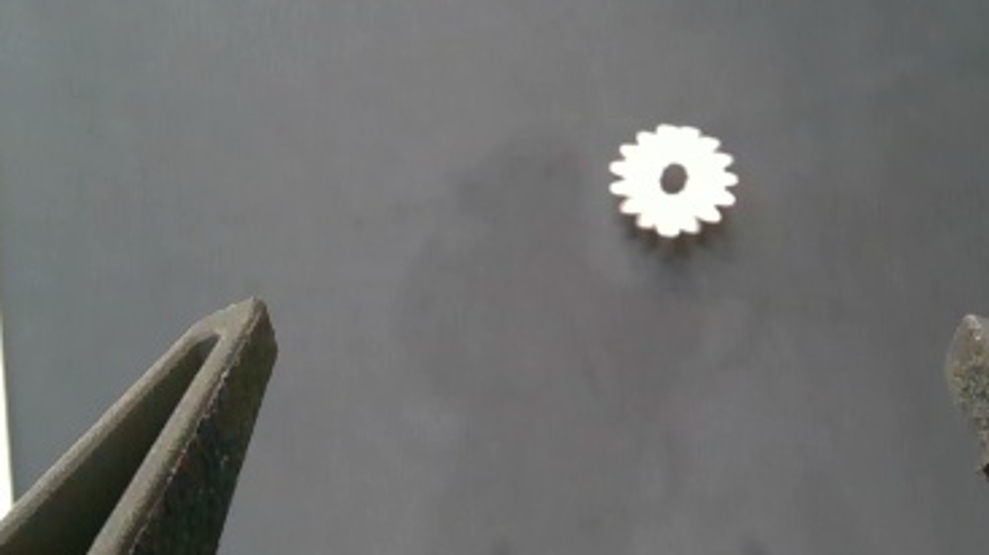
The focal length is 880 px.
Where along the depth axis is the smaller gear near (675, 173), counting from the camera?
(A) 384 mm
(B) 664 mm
(A) 384 mm
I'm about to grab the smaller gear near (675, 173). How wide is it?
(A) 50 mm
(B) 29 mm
(A) 50 mm
